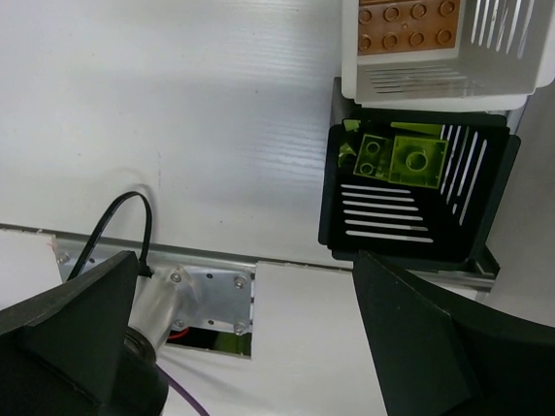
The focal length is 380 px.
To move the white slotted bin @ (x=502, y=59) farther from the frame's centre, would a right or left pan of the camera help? left
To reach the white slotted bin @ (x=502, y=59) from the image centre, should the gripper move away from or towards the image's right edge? towards
